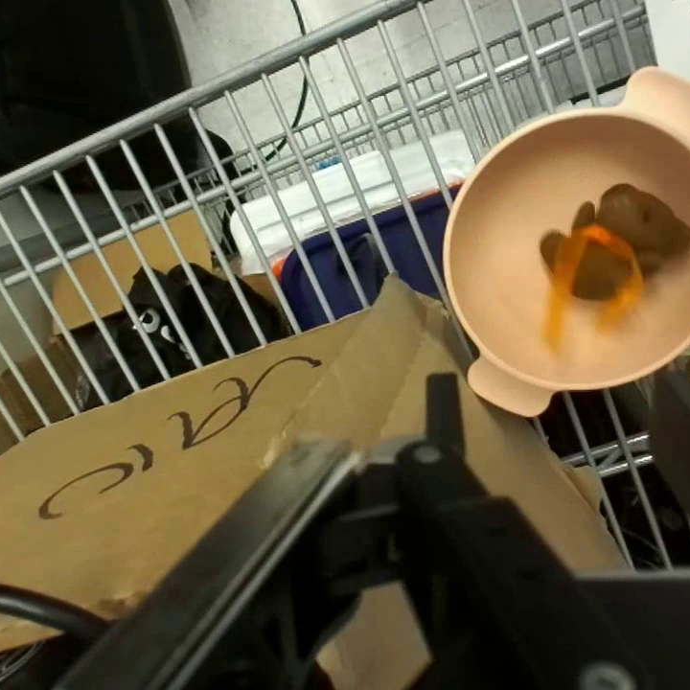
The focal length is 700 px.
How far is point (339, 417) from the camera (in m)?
0.22
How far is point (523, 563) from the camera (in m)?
0.09
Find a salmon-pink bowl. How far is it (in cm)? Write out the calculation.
Position in the image: (588, 149)
Edges: (550, 116), (640, 378)
Span in pixels = sqrt((640 - 550)**2 + (378 - 116)**2) = 277 px
Real span ~ 11.9 cm
Depth = focal length * real span / span in pixels = 700 * 11.9 / 277 = 30.1 cm
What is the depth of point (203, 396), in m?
0.33
